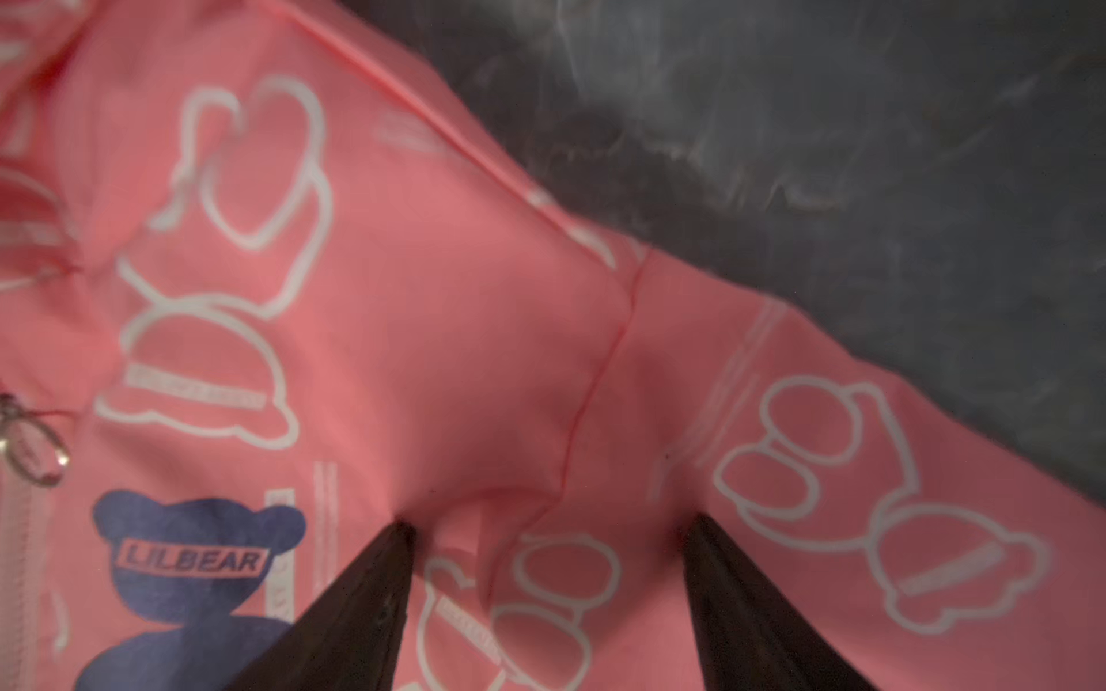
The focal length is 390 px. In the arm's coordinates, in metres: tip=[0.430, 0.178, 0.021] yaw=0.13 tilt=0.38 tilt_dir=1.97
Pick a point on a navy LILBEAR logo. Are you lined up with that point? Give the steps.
Navy LILBEAR logo: pixel (193, 553)
Where the gripper would land: (547, 559)
Offset right in the picture ≈ -0.083 m
Offset up in the picture ≈ 0.003 m
Picture right, in the arm's axes = (cos(yaw), sin(yaw)) = (cos(0.13), sin(0.13)) = (0.992, 0.130)
Picture up, in the arm's axes = (-sin(yaw), cos(yaw)) = (-0.130, 0.992)
Move = offset right · picture right + offset up · picture up = -0.083 · (0.992, 0.130) + 0.003 · (-0.130, 0.992) = (-0.083, -0.008) m
Goal = tip + move = (0.430, 0.178) + (-0.083, -0.008) = (0.347, 0.170) m
Length of the move = √((-0.083)² + (-0.008)²) = 0.083 m
Lined up (within 0.02 m)? 0.083 ≥ 0.02, so no
